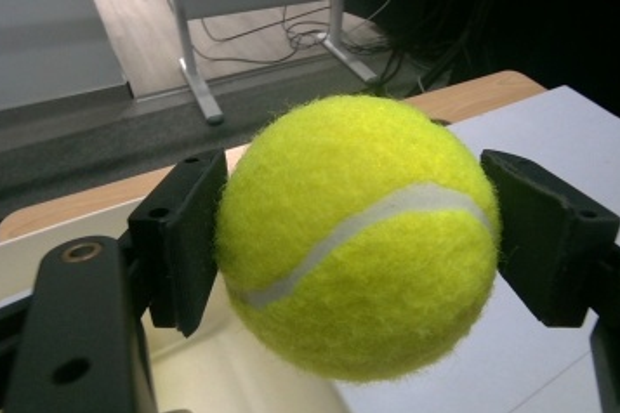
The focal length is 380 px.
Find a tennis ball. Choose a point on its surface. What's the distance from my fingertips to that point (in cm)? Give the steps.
Where the fingertips would meet: pixel (344, 192), depth ≈ 10.8 cm
Tennis ball: pixel (356, 217), depth ≈ 7.4 cm
Ahead = object depth - fingertip depth = 7.4 - 10.8 = -3.4 cm
Right of the fingertips ≈ 0.1 cm
Down from the fingertips ≈ 0.6 cm
Total distance = √(ahead² + right² + down²) = √((-3.4)² + 0.1² + 0.6²) = 3.5 cm
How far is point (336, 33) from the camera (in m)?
1.99
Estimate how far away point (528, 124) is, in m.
0.54
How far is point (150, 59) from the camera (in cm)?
186.7
